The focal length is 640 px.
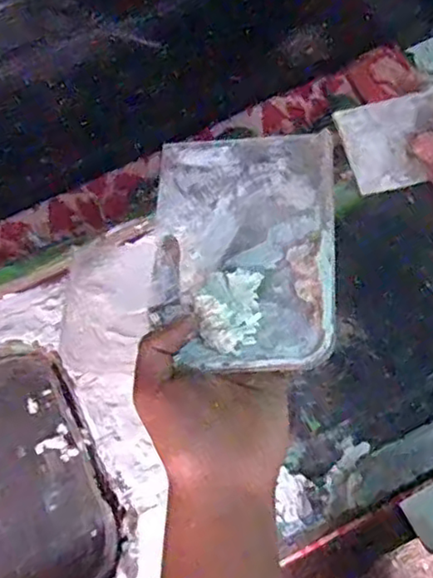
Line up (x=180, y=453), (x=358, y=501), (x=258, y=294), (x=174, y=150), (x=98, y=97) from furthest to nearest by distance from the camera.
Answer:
(x=98, y=97), (x=358, y=501), (x=174, y=150), (x=258, y=294), (x=180, y=453)

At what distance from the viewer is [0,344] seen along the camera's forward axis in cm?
68.3

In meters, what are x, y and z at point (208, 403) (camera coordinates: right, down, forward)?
(-0.004, 0.063, 0.358)

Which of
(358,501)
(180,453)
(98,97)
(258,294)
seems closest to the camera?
(180,453)

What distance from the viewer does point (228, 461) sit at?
1.149 ft

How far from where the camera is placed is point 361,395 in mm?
649

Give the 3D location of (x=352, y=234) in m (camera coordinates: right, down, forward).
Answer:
(0.147, -0.059, 0.685)

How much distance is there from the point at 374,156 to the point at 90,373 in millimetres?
413

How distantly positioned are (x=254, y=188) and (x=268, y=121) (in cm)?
45.4

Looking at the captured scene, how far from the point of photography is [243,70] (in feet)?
2.661

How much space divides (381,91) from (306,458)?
474mm

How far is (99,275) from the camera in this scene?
2.259 ft

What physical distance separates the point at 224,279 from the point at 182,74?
0.500 meters

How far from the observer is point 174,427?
0.348m

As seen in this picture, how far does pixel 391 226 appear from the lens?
683 mm

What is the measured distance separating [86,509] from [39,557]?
0.059 metres

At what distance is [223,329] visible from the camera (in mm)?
363

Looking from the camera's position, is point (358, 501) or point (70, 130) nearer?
point (358, 501)

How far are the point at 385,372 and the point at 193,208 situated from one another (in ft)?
1.098

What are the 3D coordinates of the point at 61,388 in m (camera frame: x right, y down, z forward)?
(-0.156, 0.100, 0.662)

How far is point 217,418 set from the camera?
0.356 m

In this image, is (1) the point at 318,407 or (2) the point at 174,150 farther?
(1) the point at 318,407
